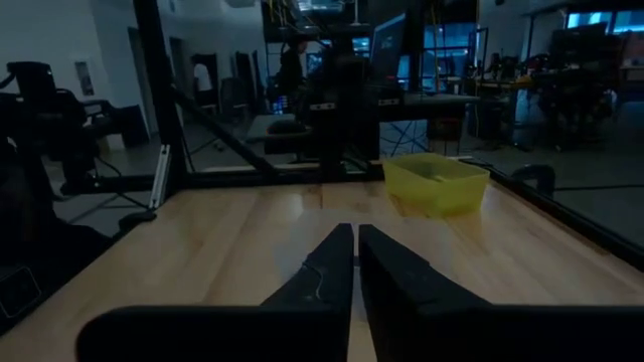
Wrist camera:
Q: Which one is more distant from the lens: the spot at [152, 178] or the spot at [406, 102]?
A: the spot at [406, 102]
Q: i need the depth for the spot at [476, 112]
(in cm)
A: ~476.2 centimeters
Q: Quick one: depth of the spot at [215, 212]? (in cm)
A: ~62.3 centimeters
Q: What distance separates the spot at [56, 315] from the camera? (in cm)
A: ~36.2 centimeters
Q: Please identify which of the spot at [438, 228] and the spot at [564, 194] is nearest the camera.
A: the spot at [438, 228]
